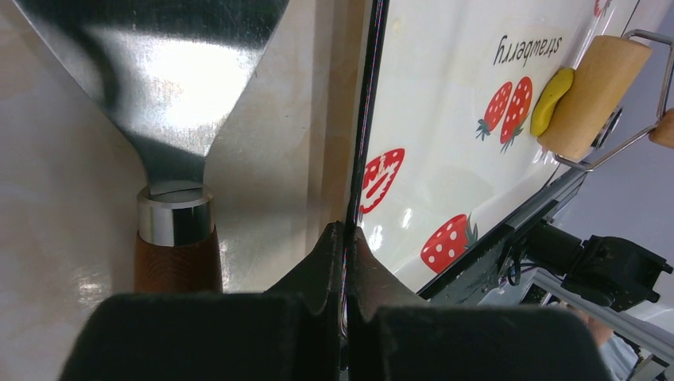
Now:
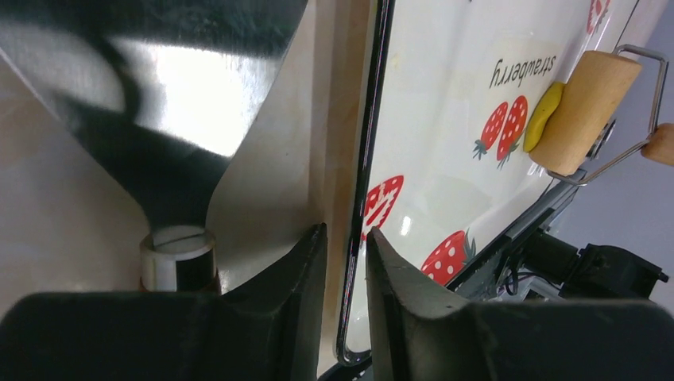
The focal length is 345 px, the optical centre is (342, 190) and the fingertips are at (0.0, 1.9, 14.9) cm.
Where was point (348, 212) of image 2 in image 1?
[348, 182]
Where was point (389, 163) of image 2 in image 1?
[389, 135]
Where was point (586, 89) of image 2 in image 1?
[596, 74]
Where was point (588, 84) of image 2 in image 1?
[597, 69]
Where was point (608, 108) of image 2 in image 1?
[617, 92]
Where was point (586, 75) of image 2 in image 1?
[596, 60]
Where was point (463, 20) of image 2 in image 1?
[466, 4]
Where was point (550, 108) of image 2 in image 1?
[558, 93]
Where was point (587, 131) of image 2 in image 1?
[596, 114]
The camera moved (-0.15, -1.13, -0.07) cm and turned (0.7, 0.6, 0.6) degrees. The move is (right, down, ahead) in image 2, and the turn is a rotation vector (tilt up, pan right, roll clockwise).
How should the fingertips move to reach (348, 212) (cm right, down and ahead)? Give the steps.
In image 1: (348, 182)
Lens distortion: small
Corrected for the turn = (348, 182) rotated by (-0.7, -0.6, -0.6) degrees = (344, 186)
Disparity in y = 186 - 212 = -26 px
Pixels from centre = 186 - 190 = -4 px
Depth = (focal length * move down - pixels from centre * move ahead) / disparity = (345 * (-1.13) - (-4) * (-0.07)) / (-26) = (-389.85 - 0.28) / (-26) = -390.13 / (-26) = 15.0 cm
Right of the camera = (x - centre x) * depth / focal length = (348 - 342) * 15.0 / 345 = 0.3 cm
Down from the camera = (y - centre y) * depth / focal length = (212 - 190) * 15.0 / 345 = 1.0 cm
From the fingertips = (right, down, depth) - fingertips = (0.3, 1.0, 15.0) - (0.0, 1.9, 14.9) = (0.3, -0.9, 0.1) cm
Is that point where the fingertips would close? maybe
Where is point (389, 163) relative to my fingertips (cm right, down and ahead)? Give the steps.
In image 1: (389, 135)
Lens distortion: small
Corrected for the turn = (389, 135) rotated by (-0.7, -0.6, -0.6) degrees = (385, 139)
Disparity in y = 139 - 163 = -24 px
Pixels from centre = 139 - 190 = -51 px
Depth = (focal length * move down - pixels from centre * move ahead) / disparity = (345 * (-1.13) - (-51) * (-0.07)) / (-24) = (-389.85 - 3.57) / (-24) = -393.42 / (-24) = 16.4 cm
Right of the camera = (x - centre x) * depth / focal length = (389 - 342) * 16.4 / 345 = 2.2 cm
Down from the camera = (y - centre y) * depth / focal length = (163 - 190) * 16.4 / 345 = -1.3 cm
From the fingertips = (right, down, depth) - fingertips = (2.2, -1.3, 16.4) - (0.0, 1.9, 14.9) = (2.2, -3.2, 1.5) cm
Is that point where the fingertips would close? no
